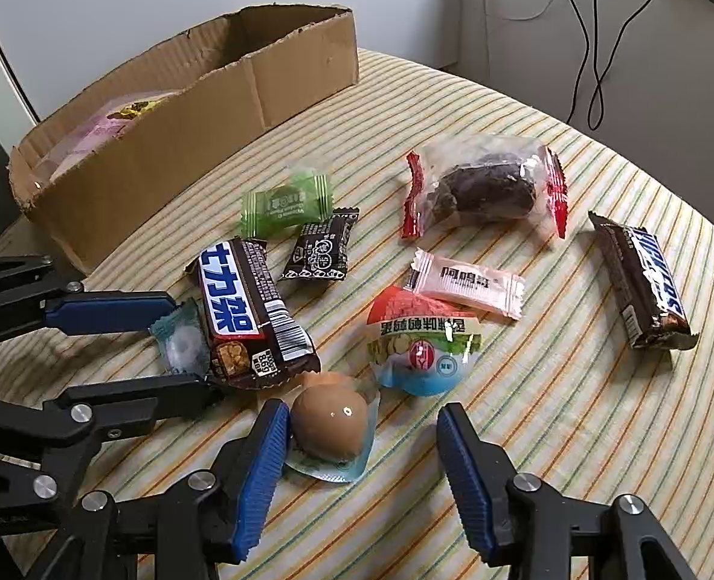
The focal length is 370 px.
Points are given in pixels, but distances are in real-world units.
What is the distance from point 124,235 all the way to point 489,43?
1.992 ft

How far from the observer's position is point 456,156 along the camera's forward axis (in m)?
0.17

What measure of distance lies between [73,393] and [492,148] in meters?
0.20

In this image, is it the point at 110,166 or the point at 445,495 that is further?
the point at 110,166

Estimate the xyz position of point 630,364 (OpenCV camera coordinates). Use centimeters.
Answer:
(11.4, 2.9, 12.1)

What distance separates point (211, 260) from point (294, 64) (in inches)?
5.92

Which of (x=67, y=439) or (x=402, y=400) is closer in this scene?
(x=67, y=439)

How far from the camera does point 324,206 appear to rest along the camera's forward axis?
0.550 ft

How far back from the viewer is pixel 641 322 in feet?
0.38

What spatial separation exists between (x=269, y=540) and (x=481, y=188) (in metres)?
0.16

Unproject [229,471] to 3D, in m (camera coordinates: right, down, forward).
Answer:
(-0.032, 0.044, 0.080)

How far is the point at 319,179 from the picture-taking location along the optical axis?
0.17m

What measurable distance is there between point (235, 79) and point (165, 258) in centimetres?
11.0

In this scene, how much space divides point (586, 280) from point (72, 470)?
0.673ft

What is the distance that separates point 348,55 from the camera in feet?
0.79

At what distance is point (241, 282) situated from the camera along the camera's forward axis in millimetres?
139

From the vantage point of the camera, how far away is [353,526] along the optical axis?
0.10 metres

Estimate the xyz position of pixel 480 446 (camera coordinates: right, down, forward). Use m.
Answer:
(0.033, 0.041, 0.088)

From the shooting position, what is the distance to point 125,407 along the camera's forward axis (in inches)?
3.89

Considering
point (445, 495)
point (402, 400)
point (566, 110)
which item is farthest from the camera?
point (566, 110)

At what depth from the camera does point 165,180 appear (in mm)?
191

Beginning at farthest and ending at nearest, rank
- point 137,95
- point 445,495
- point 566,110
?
point 566,110 > point 137,95 > point 445,495

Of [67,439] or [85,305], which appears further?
[85,305]
